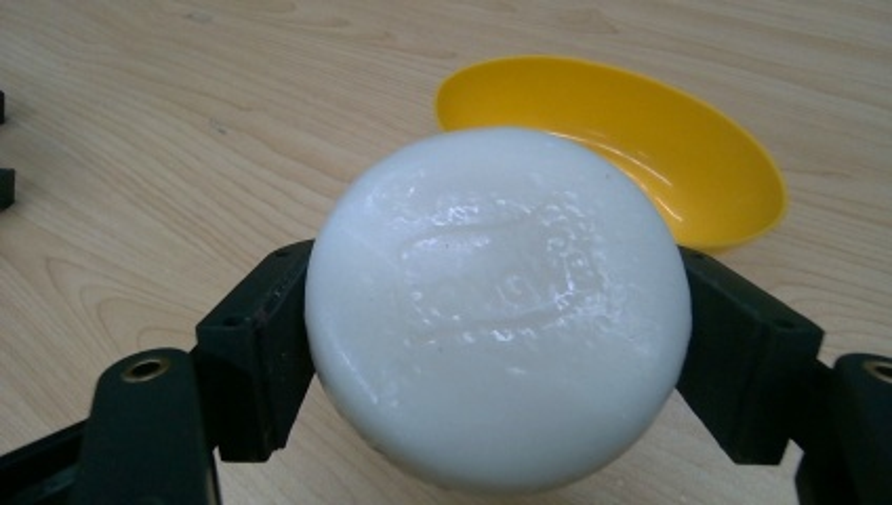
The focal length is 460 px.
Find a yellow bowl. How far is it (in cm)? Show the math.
Pixel: (697, 163)
Edges: (471, 66), (782, 216)
Size in the image = sqrt((782 - 471)**2 + (216 - 66)**2) = 345 px
Physical size ~ 12.4 cm
Depth = focal length * physical size / size in the image = 460 * 12.4 / 345 = 16.5 cm
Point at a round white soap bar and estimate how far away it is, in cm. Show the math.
Pixel: (497, 314)
Edges: (306, 310), (688, 310)
Size in the image = 688 - 306 = 382 px
Physical size ~ 6.3 cm
Depth = focal length * physical size / size in the image = 460 * 6.3 / 382 = 7.6 cm
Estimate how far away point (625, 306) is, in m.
0.071
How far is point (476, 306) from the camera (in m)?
0.071
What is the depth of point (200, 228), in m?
0.228
